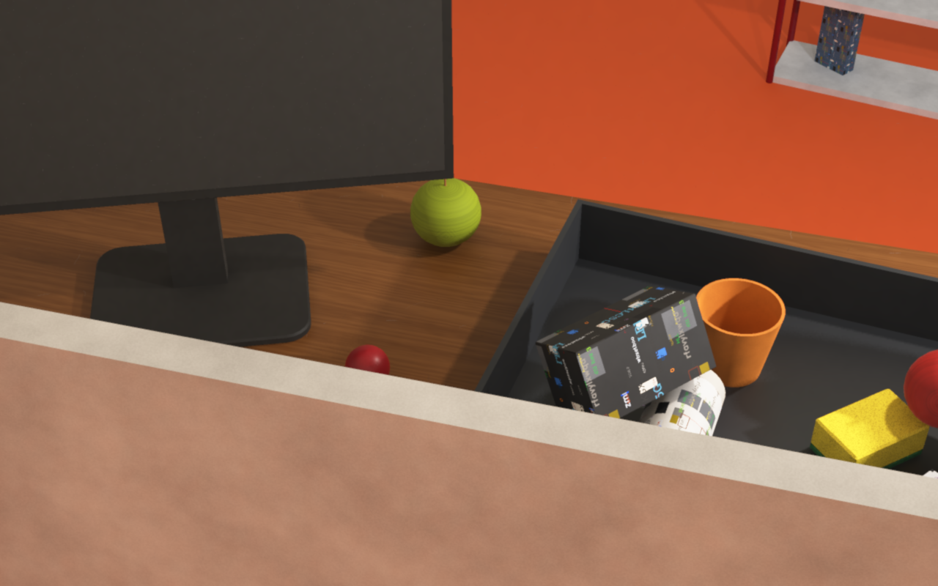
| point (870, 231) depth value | 9.0 ft. |
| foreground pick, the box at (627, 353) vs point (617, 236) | The box at (627, 353). |
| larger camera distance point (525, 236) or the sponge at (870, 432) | Point (525, 236). |
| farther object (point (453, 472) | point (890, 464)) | Point (890, 464). |
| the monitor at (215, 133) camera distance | 4.2 ft. |
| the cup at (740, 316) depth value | 4.3 ft. |
